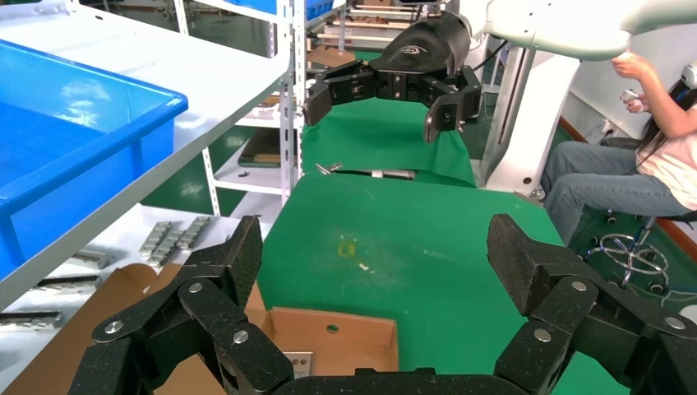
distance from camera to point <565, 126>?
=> Roughly 344.9 centimeters.
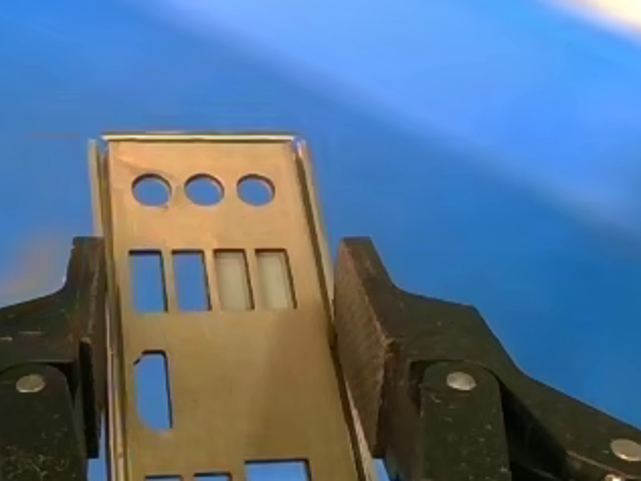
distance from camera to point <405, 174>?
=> Roughly 33.4 centimeters.
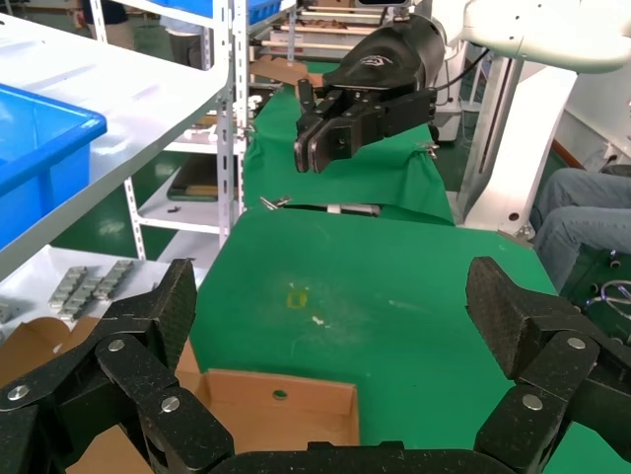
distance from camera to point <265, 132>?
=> Roughly 134.6 centimeters.
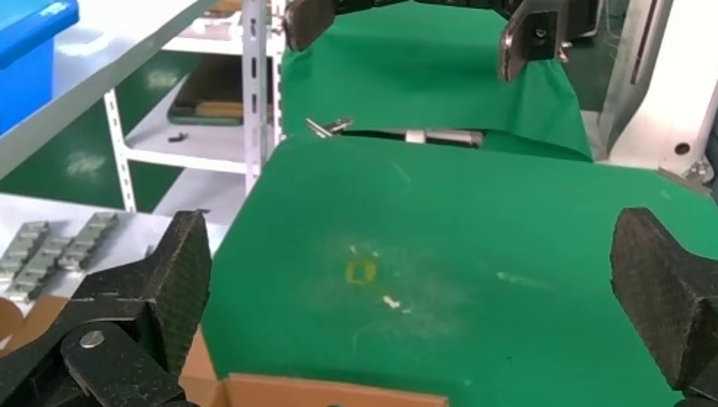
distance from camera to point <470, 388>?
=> Roughly 57.0 centimeters.
